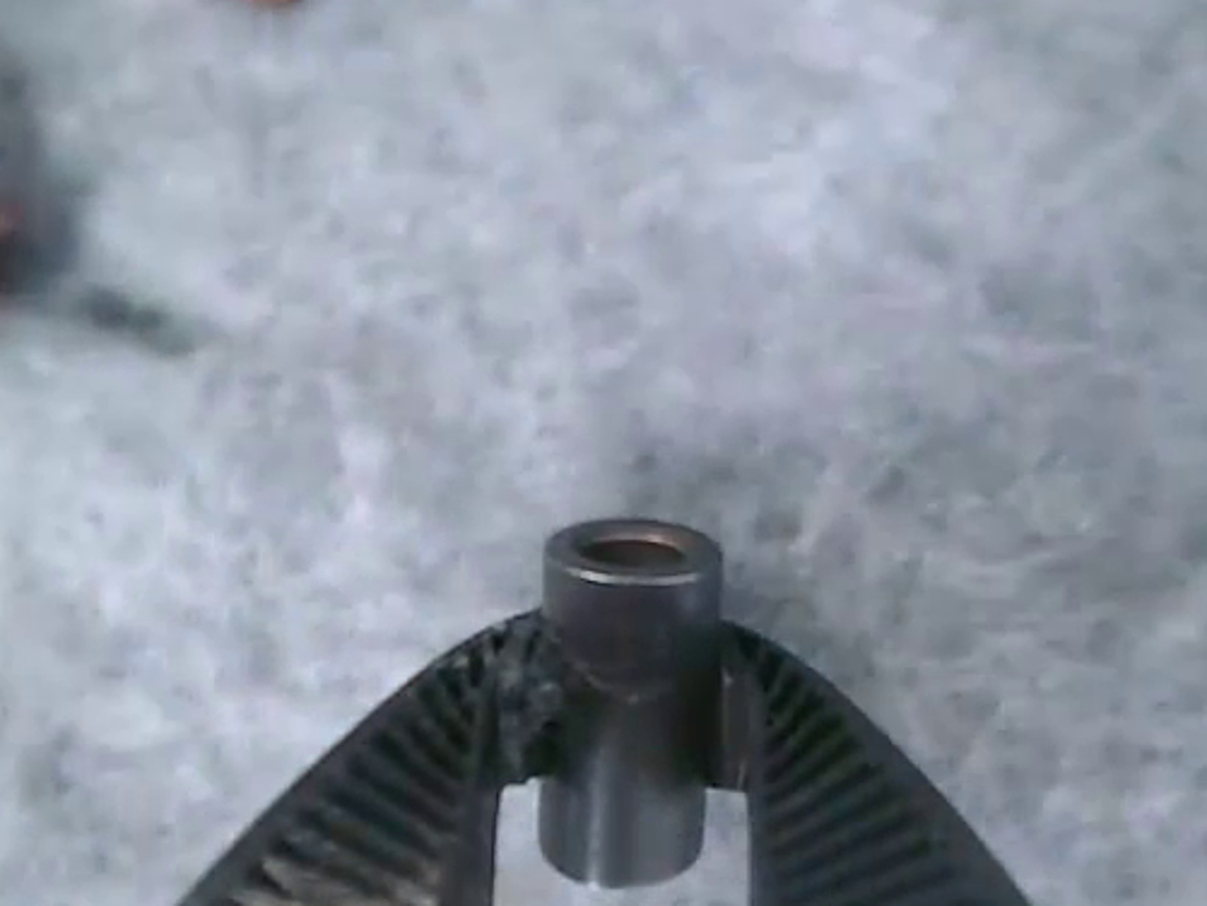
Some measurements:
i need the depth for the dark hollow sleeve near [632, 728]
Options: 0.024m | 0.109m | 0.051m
0.109m
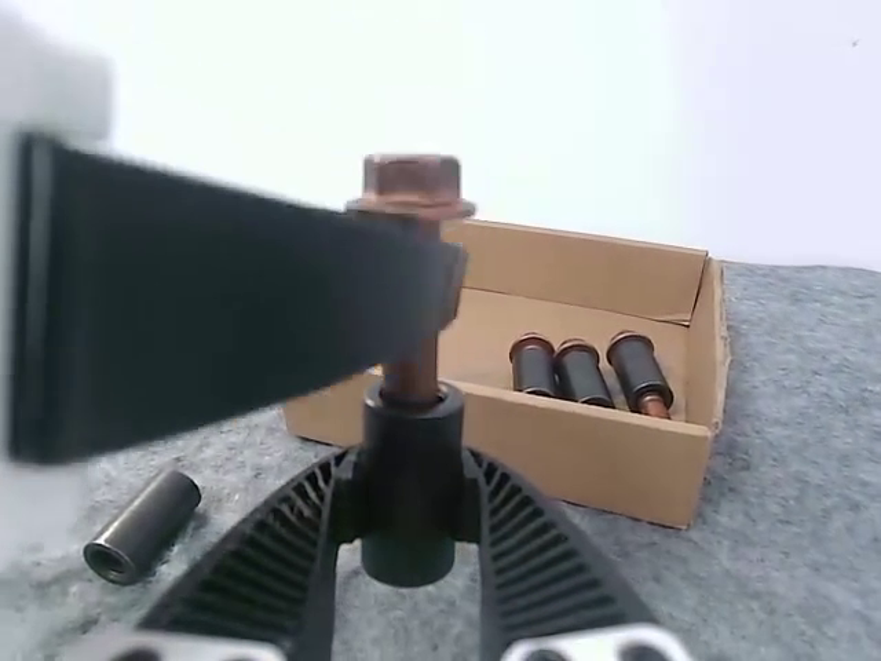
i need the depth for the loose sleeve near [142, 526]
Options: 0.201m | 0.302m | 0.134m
0.201m
